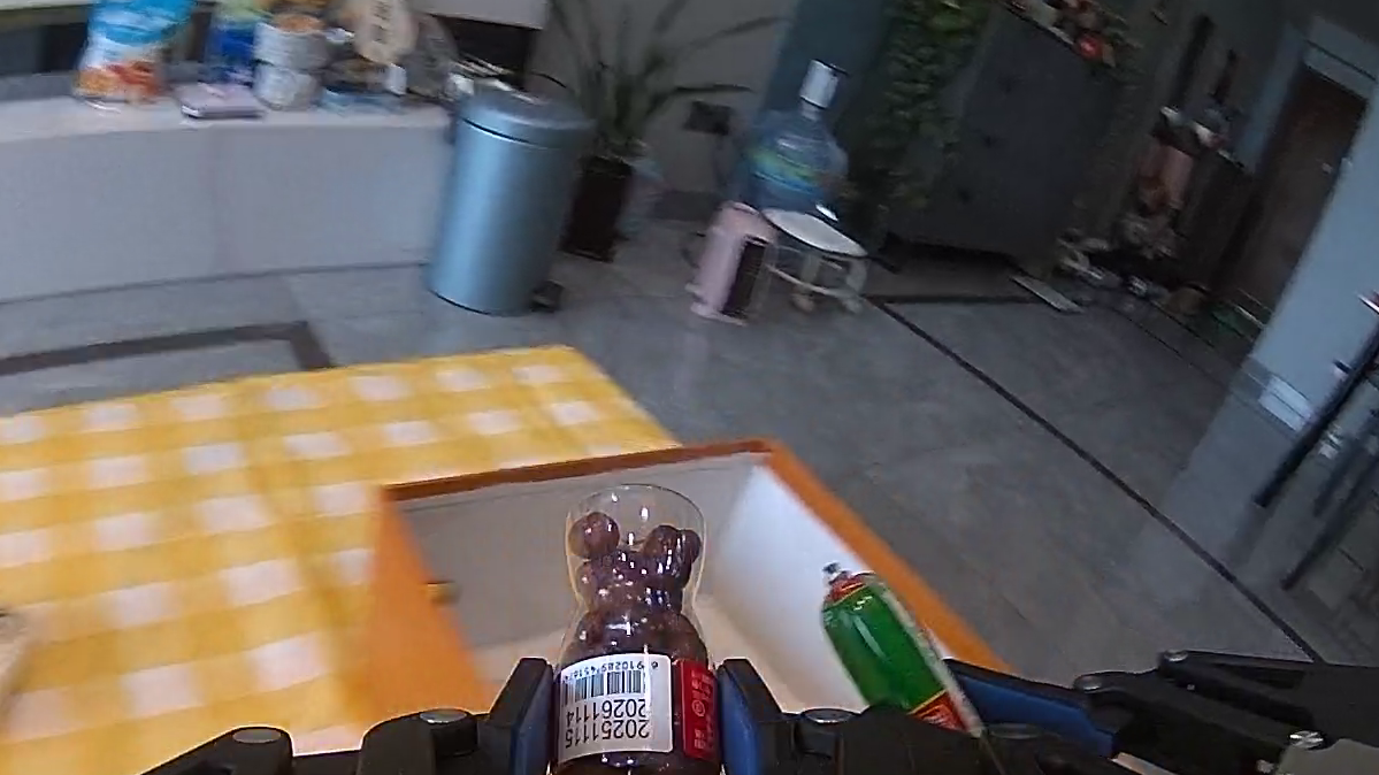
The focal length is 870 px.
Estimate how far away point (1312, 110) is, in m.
3.83
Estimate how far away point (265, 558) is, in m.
0.42
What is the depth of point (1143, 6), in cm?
308.6
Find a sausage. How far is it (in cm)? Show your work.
Location: (876, 653)
Edge pixels: (851, 678), (920, 632)
Size in the image = sqrt((920 - 851)^2 + (678 - 632)^2) = 83 px
True size: about 2.0 cm
Distance = focal length * true size / size in the image = 870 * 2.0 / 83 = 21.0 cm
